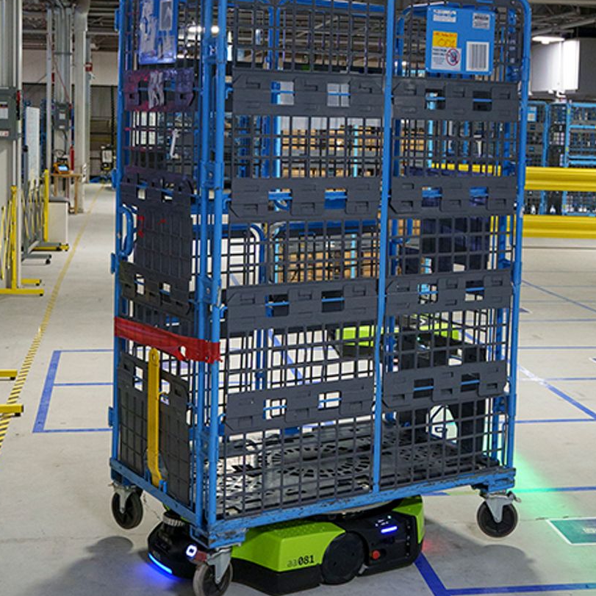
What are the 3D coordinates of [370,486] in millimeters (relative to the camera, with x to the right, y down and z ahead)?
(376, 986, 5526)

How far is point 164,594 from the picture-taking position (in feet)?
17.4

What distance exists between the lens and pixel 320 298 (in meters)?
5.19

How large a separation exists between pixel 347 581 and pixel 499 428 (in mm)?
1545

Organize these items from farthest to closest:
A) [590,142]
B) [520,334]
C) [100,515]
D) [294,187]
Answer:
[590,142] > [520,334] > [100,515] > [294,187]

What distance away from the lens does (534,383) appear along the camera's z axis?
1002 cm

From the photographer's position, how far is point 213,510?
5.05 m

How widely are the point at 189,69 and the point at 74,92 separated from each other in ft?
84.5

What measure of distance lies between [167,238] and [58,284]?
10.4 meters

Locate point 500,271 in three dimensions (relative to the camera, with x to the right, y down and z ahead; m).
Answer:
(1.11, -0.15, 5.79)

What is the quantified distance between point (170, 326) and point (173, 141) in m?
0.94

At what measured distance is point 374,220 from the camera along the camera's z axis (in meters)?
5.37

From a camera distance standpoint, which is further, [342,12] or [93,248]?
[93,248]

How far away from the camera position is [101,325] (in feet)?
40.9

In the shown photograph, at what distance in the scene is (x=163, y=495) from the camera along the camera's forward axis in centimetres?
546

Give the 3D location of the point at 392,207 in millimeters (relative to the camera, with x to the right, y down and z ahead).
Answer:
(480, -461, 5381)

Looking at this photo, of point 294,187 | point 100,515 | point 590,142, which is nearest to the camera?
point 294,187

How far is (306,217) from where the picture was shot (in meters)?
5.09

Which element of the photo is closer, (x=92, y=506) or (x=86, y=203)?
(x=92, y=506)

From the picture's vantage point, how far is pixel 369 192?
5.29m

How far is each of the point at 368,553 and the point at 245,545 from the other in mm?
661

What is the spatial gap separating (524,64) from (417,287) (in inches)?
54.7

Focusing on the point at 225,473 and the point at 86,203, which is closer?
the point at 225,473
